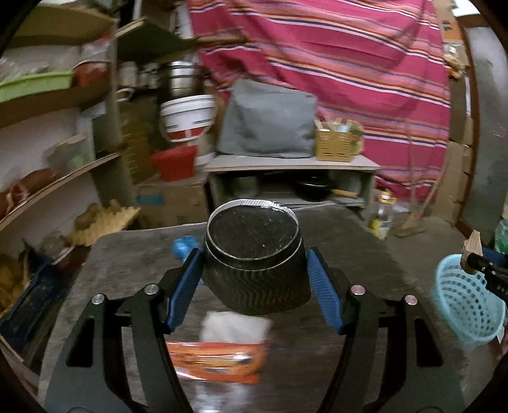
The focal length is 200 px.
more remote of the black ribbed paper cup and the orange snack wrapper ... The orange snack wrapper.
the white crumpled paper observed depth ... 235 mm.
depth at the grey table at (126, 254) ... 396 mm.
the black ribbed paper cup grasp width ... 61 mm.
